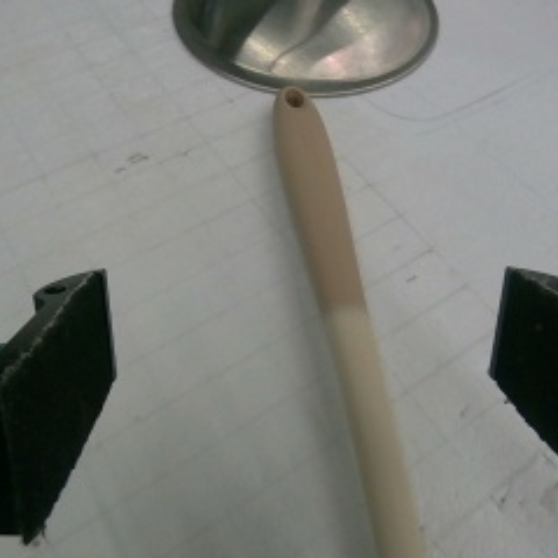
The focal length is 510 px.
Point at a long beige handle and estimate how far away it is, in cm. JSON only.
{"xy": [307, 159], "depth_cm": 21.2}
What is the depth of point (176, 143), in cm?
23.0
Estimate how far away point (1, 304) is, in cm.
18.6
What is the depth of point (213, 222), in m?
0.21
